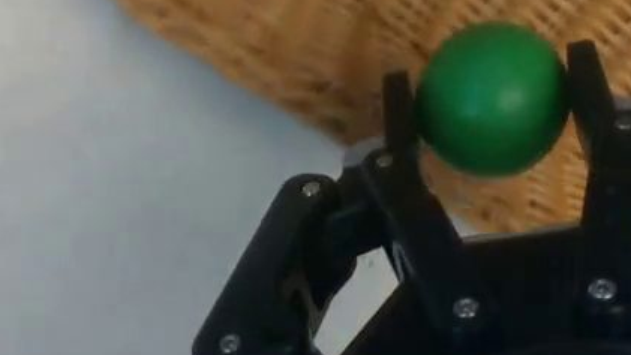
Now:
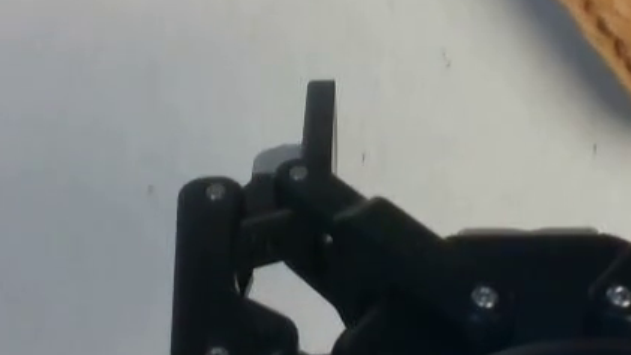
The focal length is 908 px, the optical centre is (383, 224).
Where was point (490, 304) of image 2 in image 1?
moved
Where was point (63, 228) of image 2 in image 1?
out of view
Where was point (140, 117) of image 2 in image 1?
out of view
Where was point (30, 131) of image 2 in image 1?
out of view
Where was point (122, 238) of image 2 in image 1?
out of view
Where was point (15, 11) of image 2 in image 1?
out of view
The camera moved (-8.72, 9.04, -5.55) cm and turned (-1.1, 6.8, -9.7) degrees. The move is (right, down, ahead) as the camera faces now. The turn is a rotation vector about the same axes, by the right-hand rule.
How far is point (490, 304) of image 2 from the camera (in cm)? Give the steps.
Match in image 1: it moved, so can't triangulate
Depth ~ 13.3 cm
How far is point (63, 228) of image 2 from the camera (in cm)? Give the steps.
Match in image 1: out of view, so can't triangulate
Depth ~ 49.7 cm
